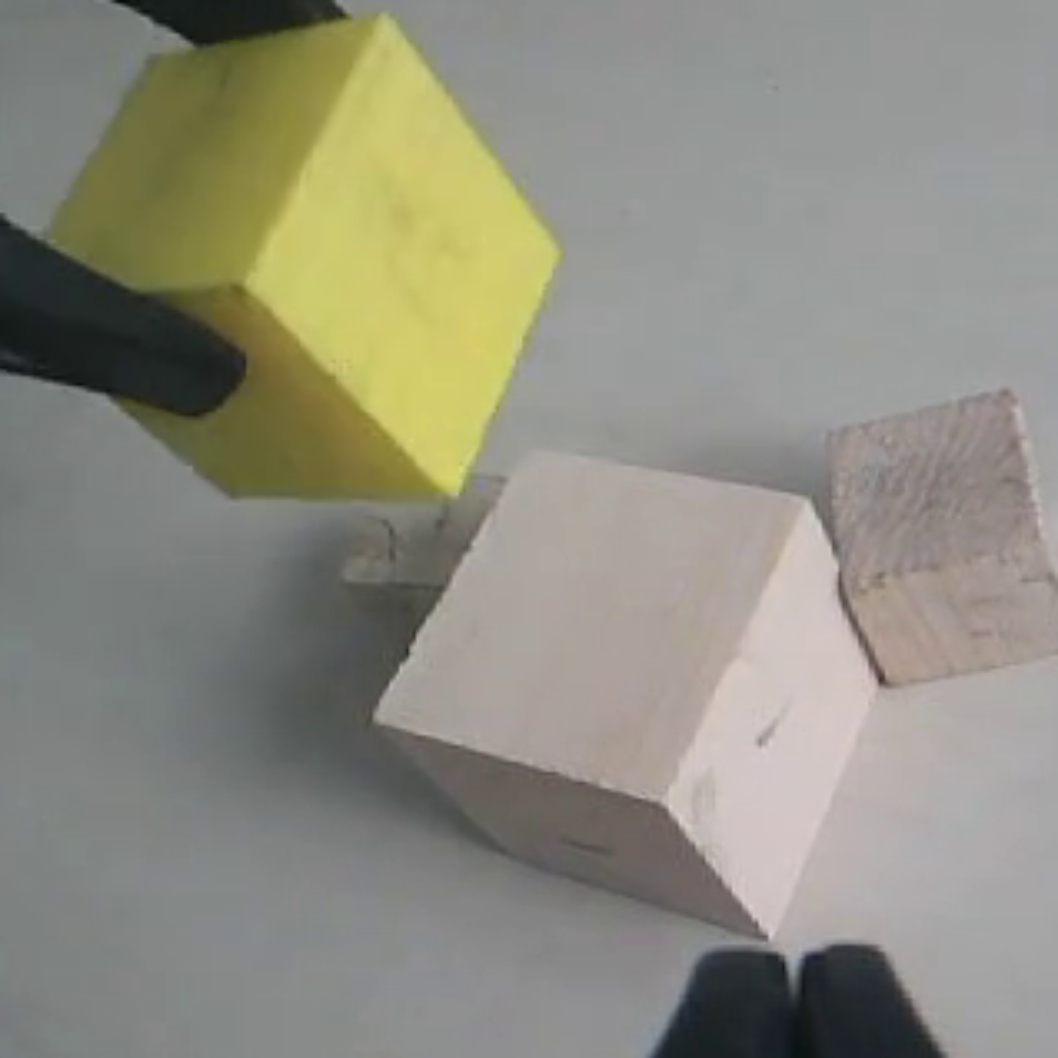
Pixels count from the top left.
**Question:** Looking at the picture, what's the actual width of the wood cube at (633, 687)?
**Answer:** 110 millimetres

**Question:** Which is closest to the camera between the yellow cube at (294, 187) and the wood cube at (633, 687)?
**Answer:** the yellow cube

